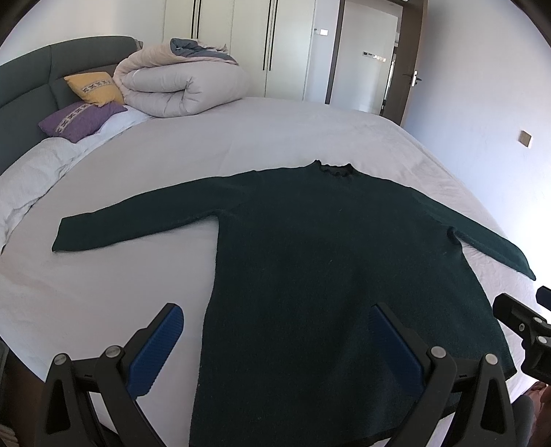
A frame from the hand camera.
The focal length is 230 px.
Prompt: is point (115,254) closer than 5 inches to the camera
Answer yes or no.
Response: No.

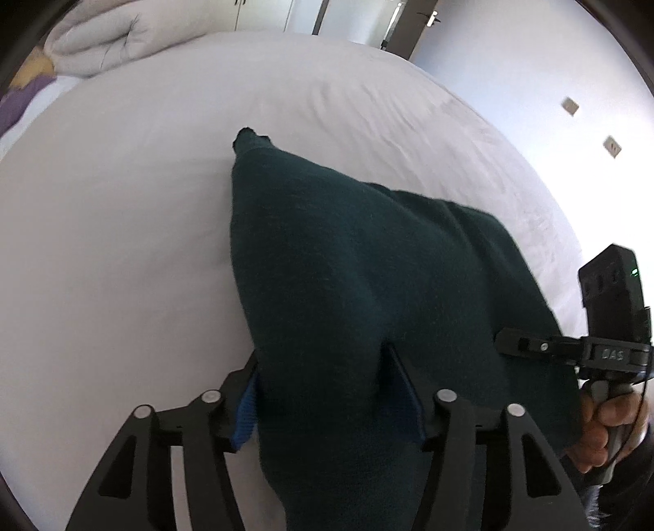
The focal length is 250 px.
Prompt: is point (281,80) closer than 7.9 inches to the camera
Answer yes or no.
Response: No.

